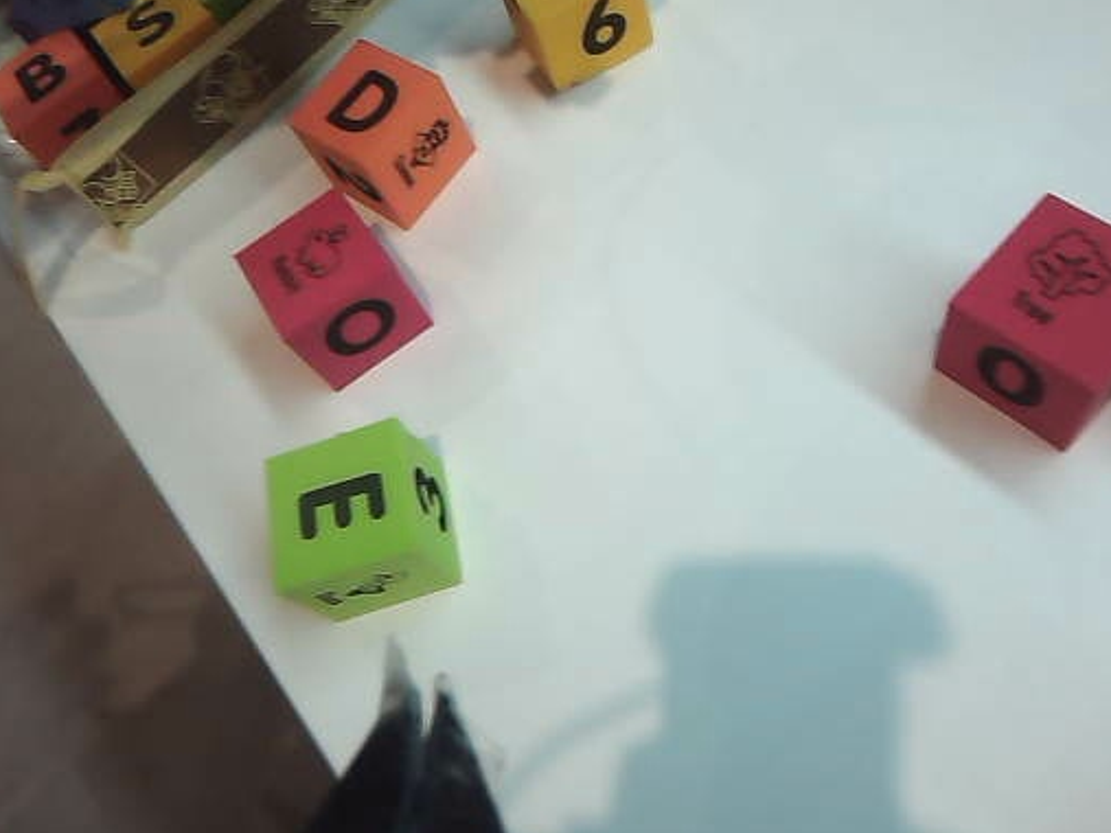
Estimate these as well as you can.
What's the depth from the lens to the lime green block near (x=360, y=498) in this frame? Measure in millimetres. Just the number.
339

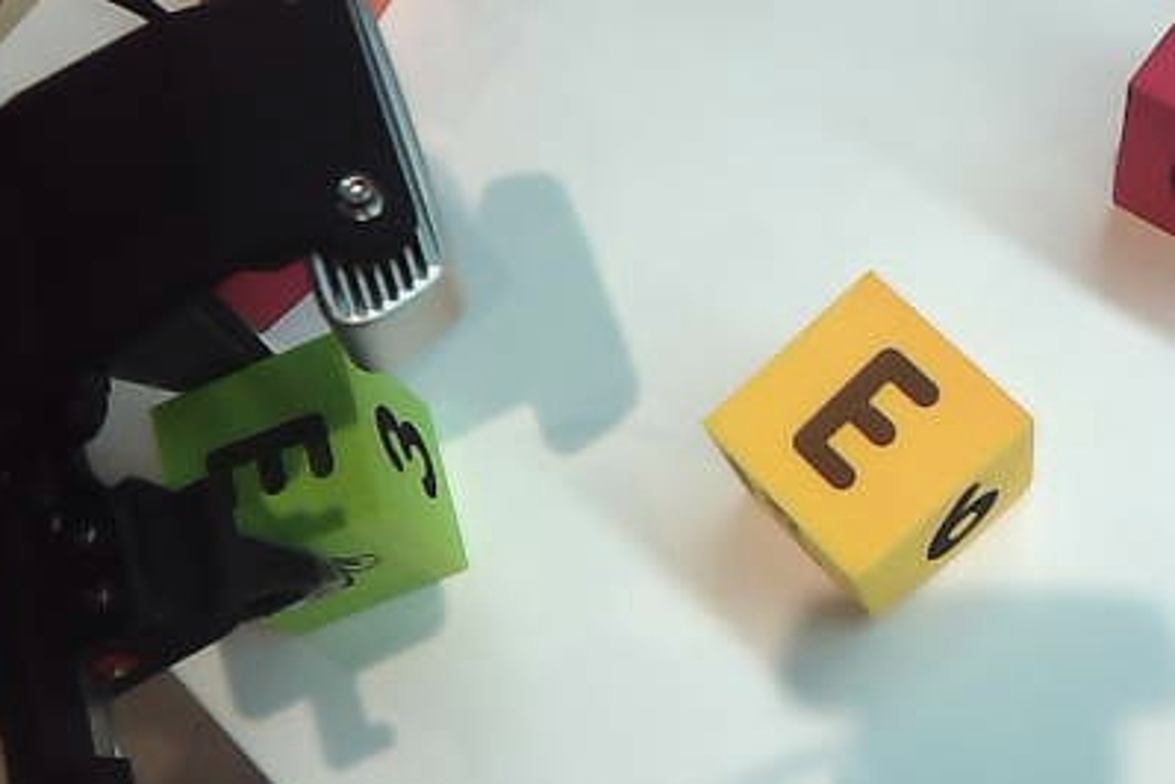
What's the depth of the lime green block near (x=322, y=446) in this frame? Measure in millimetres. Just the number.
309

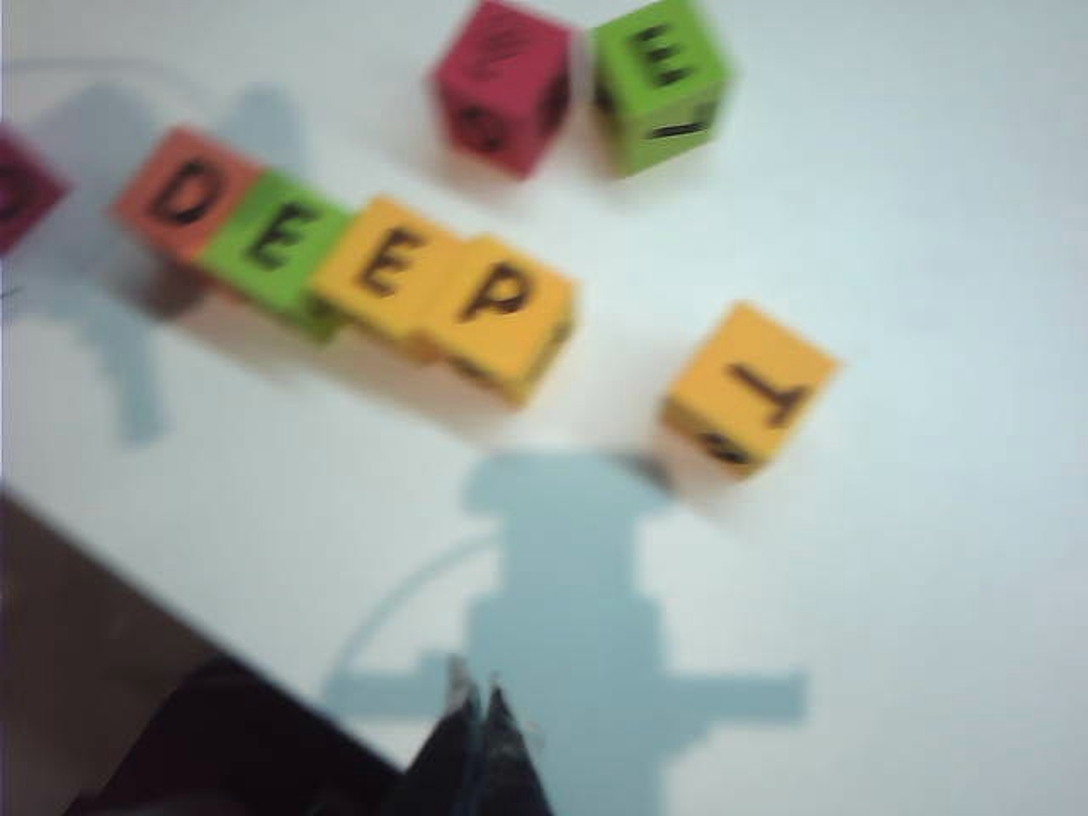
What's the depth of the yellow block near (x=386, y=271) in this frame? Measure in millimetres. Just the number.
330

